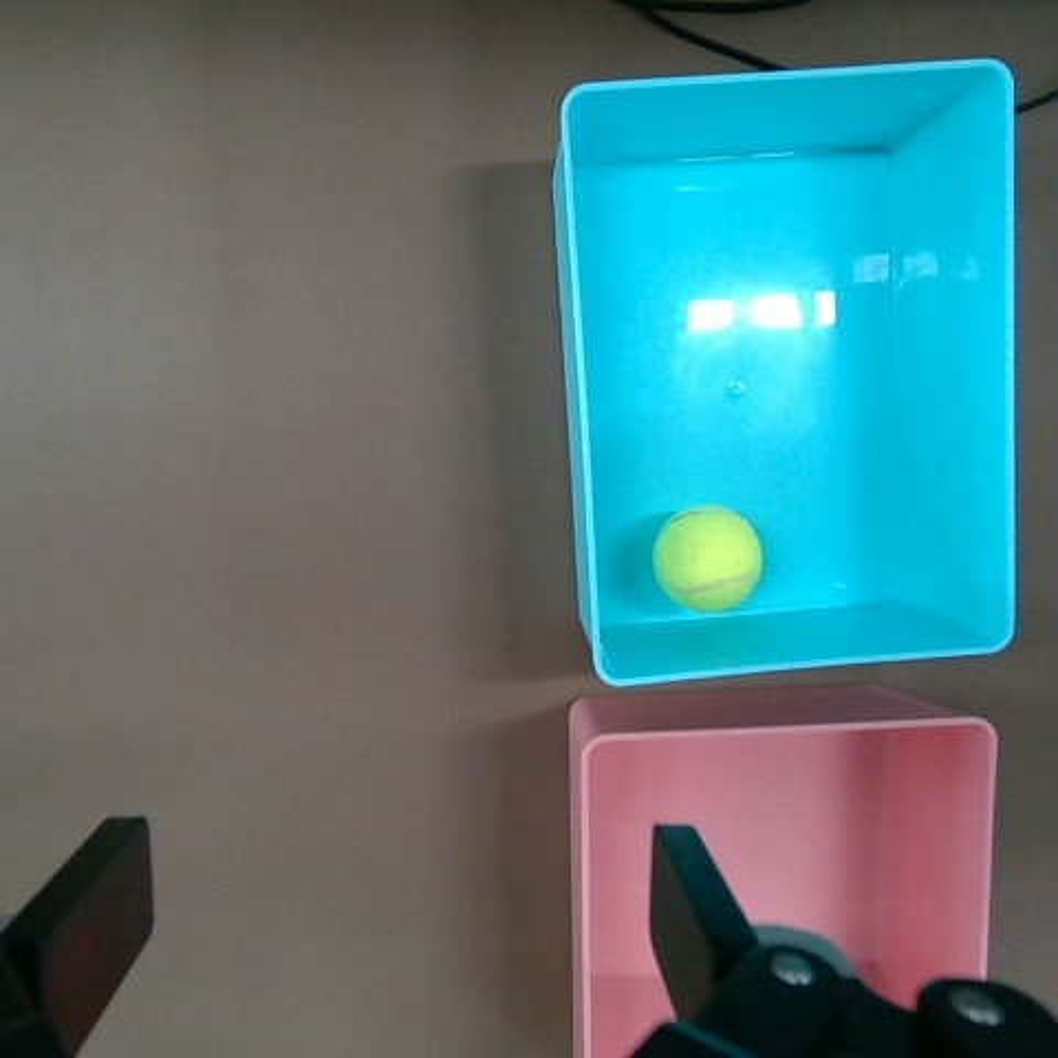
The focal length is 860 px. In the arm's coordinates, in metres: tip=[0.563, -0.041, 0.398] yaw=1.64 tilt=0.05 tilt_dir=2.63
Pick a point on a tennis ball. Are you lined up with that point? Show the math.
Tennis ball: pixel (706, 545)
Spot straight below the gripper: (426, 576)
Offset right in the image ~ 0.169 m
Offset up in the image ~ 0.022 m
Image right, in the arm's axes = (cos(yaw), sin(yaw)) = (cos(1.64), sin(1.64)) = (-0.069, 0.998)
Image up, in the arm's axes = (-sin(yaw), cos(yaw)) = (-0.998, -0.069)
Move = offset right * image right + offset up * image up = 0.169 * (-0.069, 0.998) + 0.022 * (-0.998, -0.069) = (-0.034, 0.167) m
New position = tip + move = (0.563, -0.041) + (-0.034, 0.167) = (0.529, 0.126) m
Distance to move = sqrt((-0.034)**2 + 0.167**2) = 0.170 m
Lined up (within 0.02 m)? 0.170 >= 0.02, so no
